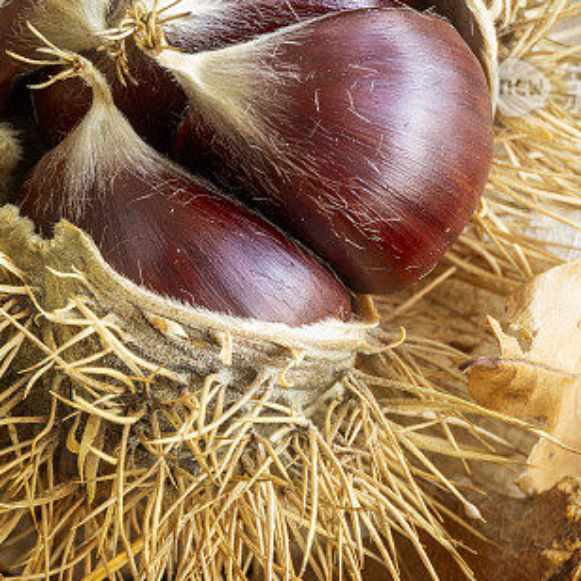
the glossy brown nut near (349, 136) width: 2.7 cm
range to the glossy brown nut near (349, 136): 15.3 cm
